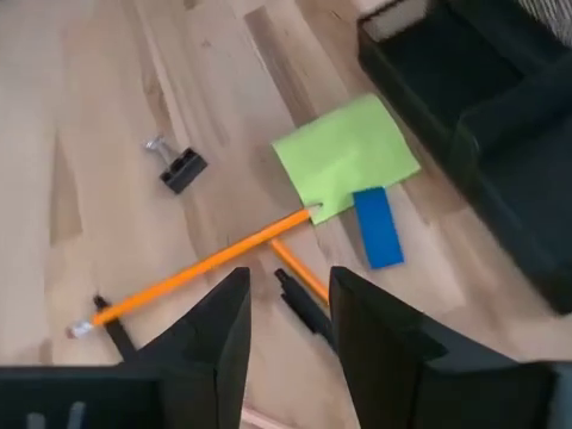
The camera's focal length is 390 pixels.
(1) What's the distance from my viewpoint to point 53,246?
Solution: That's 0.291 m.
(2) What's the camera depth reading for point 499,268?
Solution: Depth: 0.221 m.
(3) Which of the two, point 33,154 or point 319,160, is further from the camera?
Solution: That's point 33,154.
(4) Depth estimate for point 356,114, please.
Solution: 0.256 m, roughly.
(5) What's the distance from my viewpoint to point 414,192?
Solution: It's 0.246 m away.
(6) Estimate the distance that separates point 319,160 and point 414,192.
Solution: 0.061 m or so.
